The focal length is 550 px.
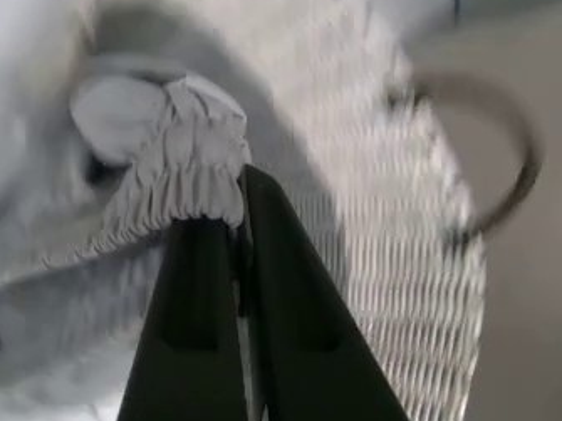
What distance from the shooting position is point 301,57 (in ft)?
1.565

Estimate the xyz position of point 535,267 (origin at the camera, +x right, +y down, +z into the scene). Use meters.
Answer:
(0.406, 0.092, 0.970)

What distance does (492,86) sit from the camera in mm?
1067

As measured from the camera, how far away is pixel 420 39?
1201mm

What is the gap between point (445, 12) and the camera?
1.275 meters

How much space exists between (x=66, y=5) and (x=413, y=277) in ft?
1.887

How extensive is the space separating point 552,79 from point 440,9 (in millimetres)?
363

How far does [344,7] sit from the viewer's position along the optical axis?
42.1 centimetres

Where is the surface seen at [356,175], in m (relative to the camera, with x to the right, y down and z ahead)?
(0.067, -0.033, 0.528)

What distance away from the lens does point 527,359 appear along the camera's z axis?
957 millimetres

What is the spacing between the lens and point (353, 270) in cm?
57.0

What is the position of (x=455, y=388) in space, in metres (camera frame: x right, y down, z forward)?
(0.138, 0.145, 0.477)

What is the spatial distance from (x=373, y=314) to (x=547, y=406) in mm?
532

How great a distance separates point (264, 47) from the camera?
19.22 inches

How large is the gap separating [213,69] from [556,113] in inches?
27.33

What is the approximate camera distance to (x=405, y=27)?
1218 mm
